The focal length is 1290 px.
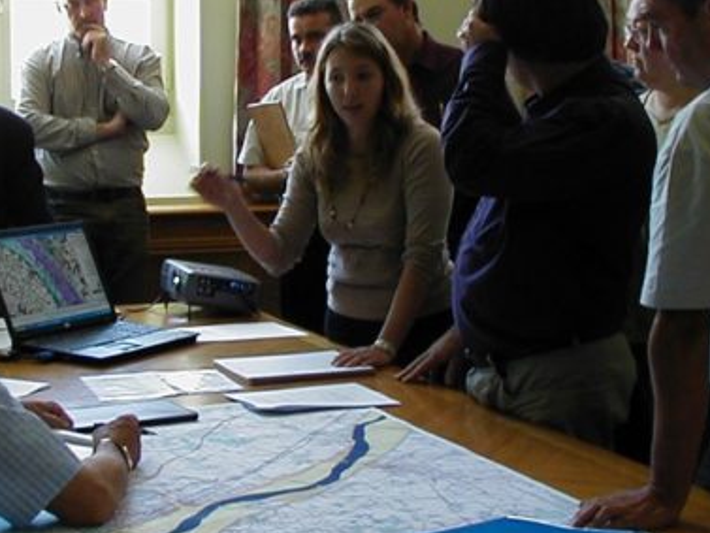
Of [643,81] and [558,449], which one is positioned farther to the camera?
[643,81]

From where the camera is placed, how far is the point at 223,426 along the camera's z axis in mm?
2074

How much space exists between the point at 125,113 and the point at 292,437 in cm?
266

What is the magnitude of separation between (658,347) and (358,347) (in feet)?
4.22

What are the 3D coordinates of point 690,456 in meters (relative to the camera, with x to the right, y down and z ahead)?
(0.39, 0.22, 1.54)

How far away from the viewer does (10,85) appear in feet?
16.6

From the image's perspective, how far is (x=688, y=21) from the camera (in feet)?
5.26

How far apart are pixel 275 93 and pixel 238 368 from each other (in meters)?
2.16

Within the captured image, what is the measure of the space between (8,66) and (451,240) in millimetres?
2719

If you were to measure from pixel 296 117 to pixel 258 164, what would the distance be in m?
0.26

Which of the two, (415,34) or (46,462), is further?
(415,34)

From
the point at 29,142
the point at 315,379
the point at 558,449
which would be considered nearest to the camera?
the point at 558,449

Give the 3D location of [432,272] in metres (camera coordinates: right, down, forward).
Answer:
(0.16, 0.01, 2.73)

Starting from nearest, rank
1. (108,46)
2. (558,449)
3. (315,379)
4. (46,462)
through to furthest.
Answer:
(46,462) → (558,449) → (315,379) → (108,46)

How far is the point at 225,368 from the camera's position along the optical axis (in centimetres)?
253

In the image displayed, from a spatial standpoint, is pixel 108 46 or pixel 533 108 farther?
pixel 108 46

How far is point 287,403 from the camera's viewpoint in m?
2.19

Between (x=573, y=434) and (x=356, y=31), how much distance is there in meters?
1.06

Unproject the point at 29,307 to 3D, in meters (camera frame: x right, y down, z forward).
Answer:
(-0.71, 0.09, 2.79)

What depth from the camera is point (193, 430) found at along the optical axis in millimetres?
2051

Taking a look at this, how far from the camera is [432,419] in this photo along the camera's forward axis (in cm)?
210

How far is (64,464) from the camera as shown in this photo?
1575 millimetres

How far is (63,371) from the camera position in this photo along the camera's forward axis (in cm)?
257
